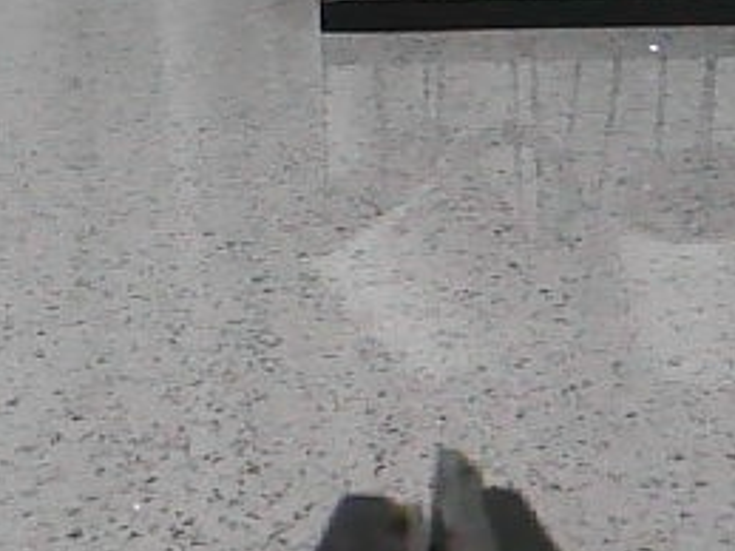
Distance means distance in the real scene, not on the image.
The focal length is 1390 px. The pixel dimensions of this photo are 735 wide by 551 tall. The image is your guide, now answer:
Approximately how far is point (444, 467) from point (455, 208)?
28.6 cm

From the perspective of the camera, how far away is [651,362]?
0.32 meters

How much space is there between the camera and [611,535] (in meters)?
0.26

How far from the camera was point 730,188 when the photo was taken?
0.42 meters

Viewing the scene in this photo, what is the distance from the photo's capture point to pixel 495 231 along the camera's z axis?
1.284 feet

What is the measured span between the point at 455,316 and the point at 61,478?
0.11 metres

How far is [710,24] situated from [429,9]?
0.395ft

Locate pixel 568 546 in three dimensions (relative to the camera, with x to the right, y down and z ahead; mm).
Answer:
(37, 50, 257)

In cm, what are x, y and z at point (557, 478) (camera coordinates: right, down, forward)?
(3.8, 4.1, 27.7)

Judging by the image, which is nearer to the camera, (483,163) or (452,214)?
(452,214)

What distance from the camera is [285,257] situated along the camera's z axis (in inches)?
14.89

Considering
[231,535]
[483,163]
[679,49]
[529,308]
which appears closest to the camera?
[231,535]

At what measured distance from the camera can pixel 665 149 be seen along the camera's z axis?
45.0cm

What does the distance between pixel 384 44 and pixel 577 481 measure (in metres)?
0.32

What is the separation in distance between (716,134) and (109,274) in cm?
21.3

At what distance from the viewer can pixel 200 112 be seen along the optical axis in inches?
19.39

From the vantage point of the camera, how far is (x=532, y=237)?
0.39 meters

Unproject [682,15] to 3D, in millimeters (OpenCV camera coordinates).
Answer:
(134, -110, 585)

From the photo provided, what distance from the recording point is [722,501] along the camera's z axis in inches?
10.58

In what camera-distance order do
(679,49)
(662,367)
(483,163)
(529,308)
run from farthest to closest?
(679,49)
(483,163)
(529,308)
(662,367)

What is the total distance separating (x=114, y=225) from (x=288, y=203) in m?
0.05

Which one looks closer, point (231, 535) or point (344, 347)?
point (231, 535)

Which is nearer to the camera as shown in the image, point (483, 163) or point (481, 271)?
point (481, 271)
